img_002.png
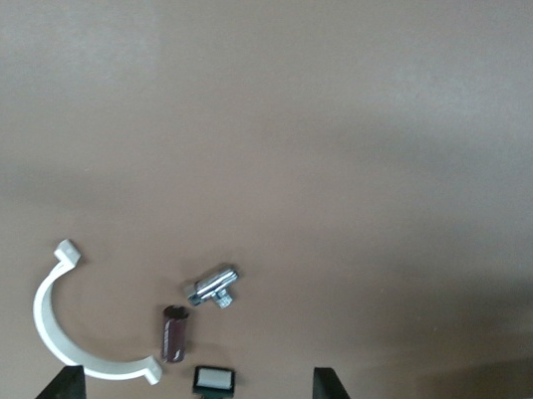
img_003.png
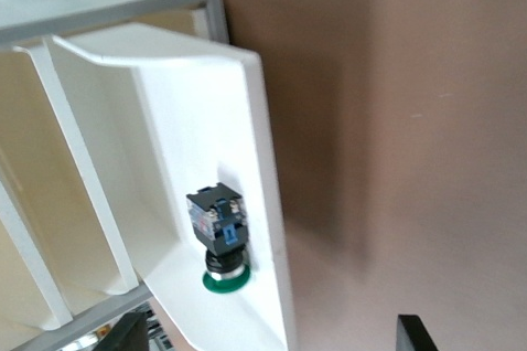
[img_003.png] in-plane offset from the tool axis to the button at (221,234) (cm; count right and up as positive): -5.2, 0.0
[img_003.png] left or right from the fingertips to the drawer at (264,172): left
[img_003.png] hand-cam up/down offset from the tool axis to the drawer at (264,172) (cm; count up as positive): 5.6
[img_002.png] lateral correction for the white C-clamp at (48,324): left
